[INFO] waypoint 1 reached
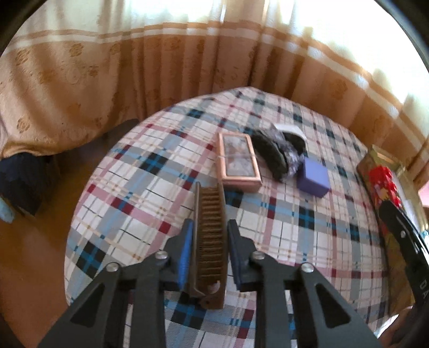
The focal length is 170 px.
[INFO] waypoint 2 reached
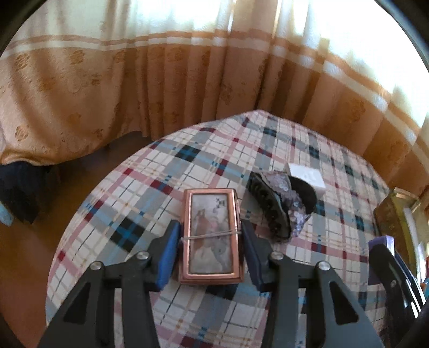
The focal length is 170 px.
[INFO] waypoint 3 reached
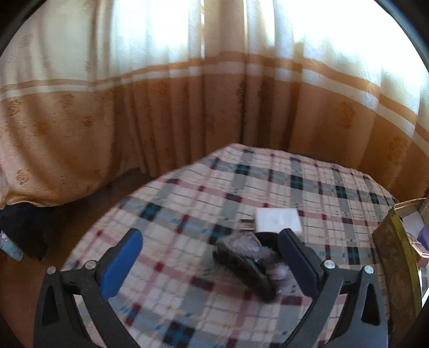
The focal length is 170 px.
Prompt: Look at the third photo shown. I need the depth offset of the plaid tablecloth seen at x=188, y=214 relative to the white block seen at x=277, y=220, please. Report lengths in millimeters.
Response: It's 28 millimetres farther away.

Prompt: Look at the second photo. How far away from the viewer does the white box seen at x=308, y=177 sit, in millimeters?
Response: Its depth is about 159 millimetres.

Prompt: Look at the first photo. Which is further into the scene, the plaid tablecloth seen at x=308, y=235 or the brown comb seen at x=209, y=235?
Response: I think the plaid tablecloth.

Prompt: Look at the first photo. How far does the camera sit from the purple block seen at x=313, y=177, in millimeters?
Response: The purple block seen at x=313, y=177 sits about 156 millimetres away.

